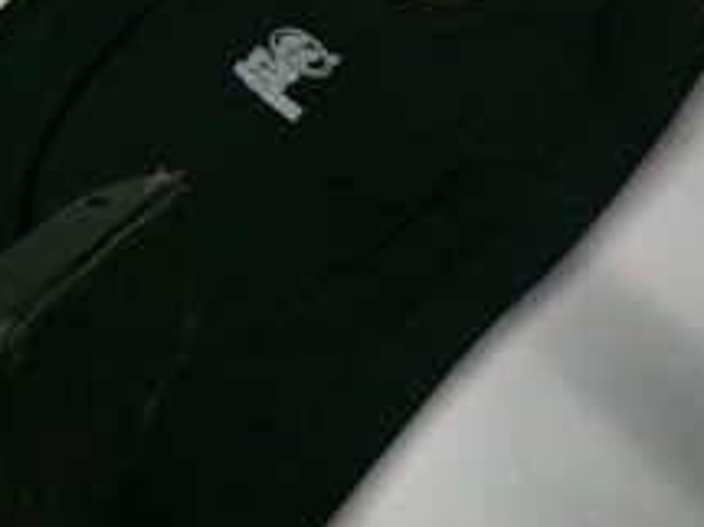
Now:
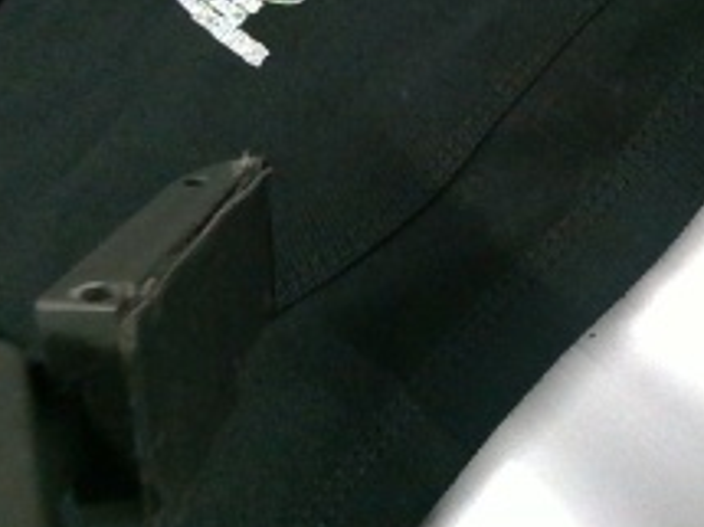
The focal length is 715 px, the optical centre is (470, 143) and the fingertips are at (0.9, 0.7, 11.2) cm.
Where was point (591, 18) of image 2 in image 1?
[526, 94]
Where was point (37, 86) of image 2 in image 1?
[127, 131]
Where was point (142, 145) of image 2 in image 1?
[206, 178]
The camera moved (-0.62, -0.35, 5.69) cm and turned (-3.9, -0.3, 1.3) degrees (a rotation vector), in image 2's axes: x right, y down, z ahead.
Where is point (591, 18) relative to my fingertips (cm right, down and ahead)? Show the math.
Same point in image 1: (526, 94)
Lens distortion: small
Without the rotation = (526, 94) rotated by (3.9, 0.3, -1.3) degrees = (528, 43)
Shift in x = 528 − 591 = -63 px
Pixels from centre = 528 − 470 = 58 px
Depth = (focal length × move right − pixels from centre × move ahead) ÷ shift = (715 × (-0.62) − 58 × 5.69) ÷ (-63) = (-443.3 − 330.02) ÷ (-63) = -773.32 ÷ (-63) = 12.3 cm
Right of the camera = (x − centre x) × depth ÷ focal length = (591 − 470) × 12.3 ÷ 715 = 2.1 cm
Down from the camera = (y − centre y) × depth ÷ focal length = (18 − 143) × 12.3 ÷ 715 = -2.2 cm
Offset = (right, down, depth) − fingertips = (2.1, -2.2, 12.3) − (0.9, 0.7, 11.2) = (1.2, -2.9, 1.1) cm
Is that point where the fingertips would close? no
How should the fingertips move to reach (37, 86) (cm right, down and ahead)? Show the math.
Same point in image 1: (127, 131)
Lens distortion: small
Without the rotation = (127, 131) rotated by (3.9, 0.3, -1.3) degrees = (130, 90)
Shift in x = 130 − 37 = 93 px
Pixels from centre = 130 − 470 = -340 px
Depth = (focal length × move right − pixels from centre × move ahead) ÷ shift = (715 × (-0.62) − (-340) × 5.69) ÷ 93 = (-443.3 − (-1934.6)) ÷ 93 = 1491.3 ÷ 93 = 16.0 cm
Right of the camera = (x − centre x) × depth ÷ focal length = (37 − 470) × 16.0 ÷ 715 = -9.7 cm
Down from the camera = (y − centre y) × depth ÷ focal length = (86 − 143) × 16.0 ÷ 715 = -1.3 cm
Offset = (right, down, depth) − fingertips = (-9.7, -1.3, 16.0) − (0.9, 0.7, 11.2) = (-10.6, -2.0, 4.8) cm
Is that point where the fingertips would close? no
